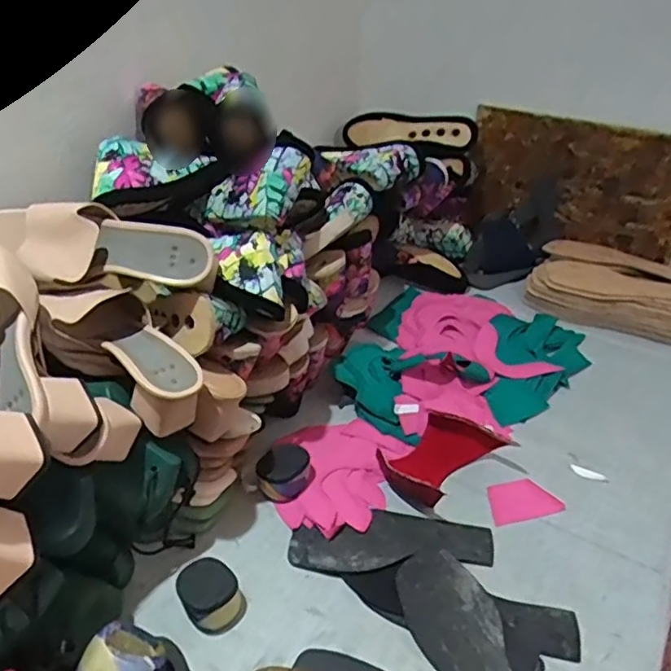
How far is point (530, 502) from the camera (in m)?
0.694
